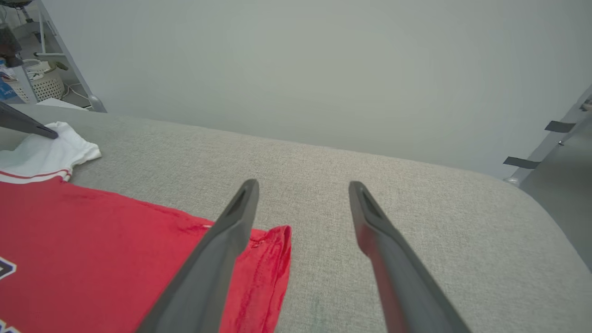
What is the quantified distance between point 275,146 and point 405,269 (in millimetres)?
295

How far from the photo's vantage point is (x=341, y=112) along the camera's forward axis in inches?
19.14

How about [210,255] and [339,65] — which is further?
[339,65]

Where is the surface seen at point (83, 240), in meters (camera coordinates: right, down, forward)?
(-0.198, 0.071, 0.207)

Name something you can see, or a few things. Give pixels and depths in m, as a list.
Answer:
- white basket (44,85): 1.110 m

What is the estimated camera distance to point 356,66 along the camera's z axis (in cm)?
42.1

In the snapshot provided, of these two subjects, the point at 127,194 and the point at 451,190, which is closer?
the point at 127,194

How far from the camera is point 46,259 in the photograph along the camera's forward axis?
0.630 feet

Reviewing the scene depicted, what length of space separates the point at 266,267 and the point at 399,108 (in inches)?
15.59

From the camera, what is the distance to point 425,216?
9.95 inches

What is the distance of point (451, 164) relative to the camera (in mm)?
491

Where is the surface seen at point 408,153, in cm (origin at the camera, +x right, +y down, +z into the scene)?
(25.2, -2.5, 50.2)

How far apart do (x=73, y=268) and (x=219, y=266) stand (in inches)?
8.39

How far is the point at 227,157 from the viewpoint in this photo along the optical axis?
315 mm

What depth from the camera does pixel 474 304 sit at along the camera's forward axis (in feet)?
0.605

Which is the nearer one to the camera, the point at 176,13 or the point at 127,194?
the point at 127,194

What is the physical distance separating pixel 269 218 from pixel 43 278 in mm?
199

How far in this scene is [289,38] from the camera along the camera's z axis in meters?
0.422
